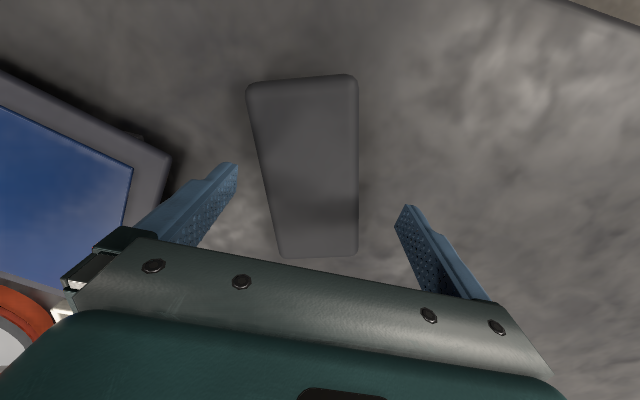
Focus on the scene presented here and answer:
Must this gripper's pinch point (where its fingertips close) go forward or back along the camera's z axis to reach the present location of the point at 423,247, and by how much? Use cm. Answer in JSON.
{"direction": "back", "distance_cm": 3.1}

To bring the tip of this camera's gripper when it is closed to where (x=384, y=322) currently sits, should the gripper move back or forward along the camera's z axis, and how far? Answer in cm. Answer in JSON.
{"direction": "back", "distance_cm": 9.6}

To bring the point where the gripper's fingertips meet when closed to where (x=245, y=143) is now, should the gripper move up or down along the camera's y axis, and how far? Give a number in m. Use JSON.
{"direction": "up", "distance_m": 0.042}

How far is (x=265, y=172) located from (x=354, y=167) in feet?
0.200

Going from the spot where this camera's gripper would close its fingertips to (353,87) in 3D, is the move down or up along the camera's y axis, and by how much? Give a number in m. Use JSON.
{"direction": "up", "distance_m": 0.063}

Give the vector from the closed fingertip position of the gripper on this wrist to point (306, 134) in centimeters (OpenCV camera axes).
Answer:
(-0.9, -3.9, -0.9)

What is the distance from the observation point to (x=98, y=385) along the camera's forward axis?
0.113 feet

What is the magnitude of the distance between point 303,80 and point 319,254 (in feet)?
0.426

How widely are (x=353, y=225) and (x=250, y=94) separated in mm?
114

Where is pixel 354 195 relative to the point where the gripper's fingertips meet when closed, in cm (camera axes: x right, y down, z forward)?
(2.4, -0.2, 1.3)

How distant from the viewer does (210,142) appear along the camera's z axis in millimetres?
178

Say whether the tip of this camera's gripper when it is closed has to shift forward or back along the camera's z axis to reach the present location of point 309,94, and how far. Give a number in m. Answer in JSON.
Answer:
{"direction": "back", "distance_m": 0.021}

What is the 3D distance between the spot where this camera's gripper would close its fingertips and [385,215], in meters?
0.082

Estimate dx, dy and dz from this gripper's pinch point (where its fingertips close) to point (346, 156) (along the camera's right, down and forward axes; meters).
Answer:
(0.016, -0.027, -0.003)

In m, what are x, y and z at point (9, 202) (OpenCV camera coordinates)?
(-0.245, 0.002, 0.181)

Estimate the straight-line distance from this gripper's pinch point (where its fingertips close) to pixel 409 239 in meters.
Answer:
0.060

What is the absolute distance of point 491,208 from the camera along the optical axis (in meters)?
0.202

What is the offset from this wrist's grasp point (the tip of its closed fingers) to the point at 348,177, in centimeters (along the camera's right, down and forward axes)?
(1.9, -1.4, 0.5)

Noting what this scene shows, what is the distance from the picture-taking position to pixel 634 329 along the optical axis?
0.925 ft

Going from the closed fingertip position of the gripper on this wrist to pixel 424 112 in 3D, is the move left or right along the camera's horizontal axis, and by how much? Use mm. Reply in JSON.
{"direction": "right", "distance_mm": 74}
